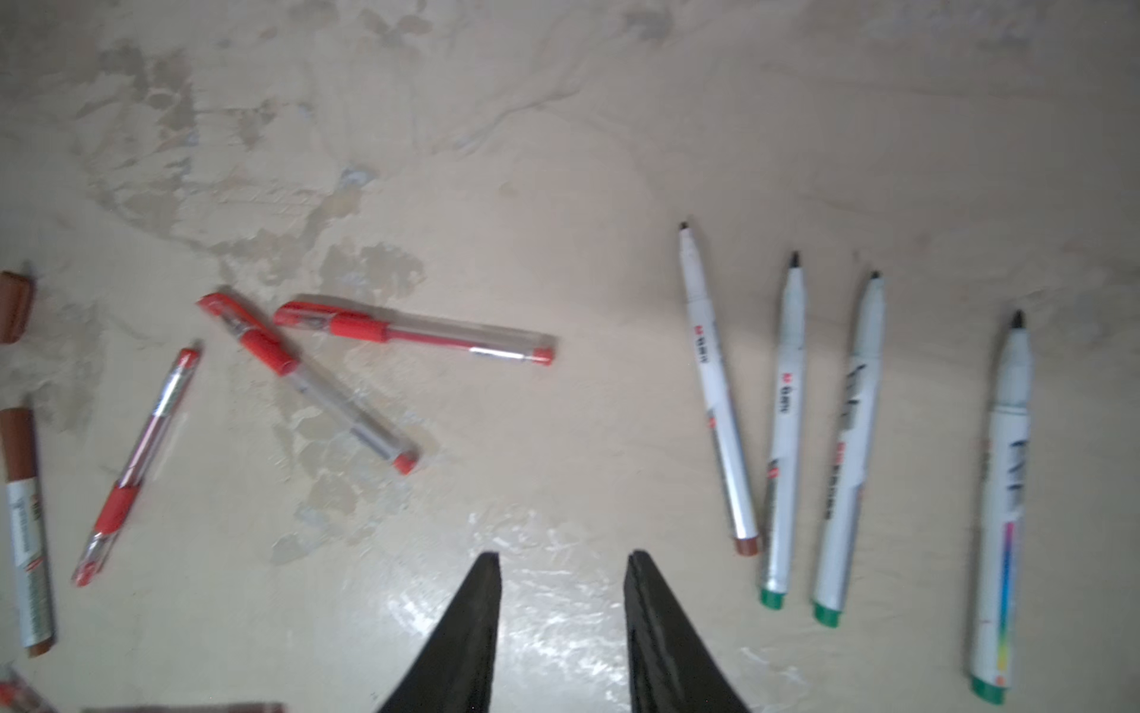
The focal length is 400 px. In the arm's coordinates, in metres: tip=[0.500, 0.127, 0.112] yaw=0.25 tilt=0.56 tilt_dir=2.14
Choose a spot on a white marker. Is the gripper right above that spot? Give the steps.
White marker: pixel (852, 449)
Spot straight below the gripper: (604, 484)
Gap right in the image ≈ 0.099 m
Gap up in the image ≈ 0.021 m
Image right, in the arm's axes = (cos(yaw), sin(yaw)) = (cos(0.25), sin(0.25)) = (0.969, 0.247)
Image up, in the arm's axes = (-sin(yaw), cos(yaw)) = (-0.247, 0.969)
Move = gap right × image right + gap up × image up = 0.099 × (0.969, 0.247) + 0.021 × (-0.247, 0.969) = (0.091, 0.045) m
Goal = tip + move = (0.500, 0.127) + (0.091, 0.045) = (0.591, 0.172) m
Distance to move = √(0.091² + 0.045²) = 0.102 m
Lined up (within 0.02 m)? 0.102 ≥ 0.02, so no
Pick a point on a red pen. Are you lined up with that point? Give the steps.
Red pen: pixel (259, 340)
Spot straight below the gripper: (604, 484)
Gap right in the image ≈ -0.183 m
Gap up in the image ≈ 0.063 m
Image right, in the arm's axes = (cos(yaw), sin(yaw)) = (cos(0.25), sin(0.25)) = (0.969, 0.247)
Image up, in the arm's axes = (-sin(yaw), cos(yaw)) = (-0.247, 0.969)
Move = gap right × image right + gap up × image up = -0.183 × (0.969, 0.247) + 0.063 × (-0.247, 0.969) = (-0.193, 0.016) m
Goal = tip + move = (0.500, 0.127) + (-0.193, 0.016) = (0.307, 0.143) m
Distance to move = √((-0.193)² + 0.016²) = 0.194 m
Lined up (within 0.02 m)? 0.194 ≥ 0.02, so no
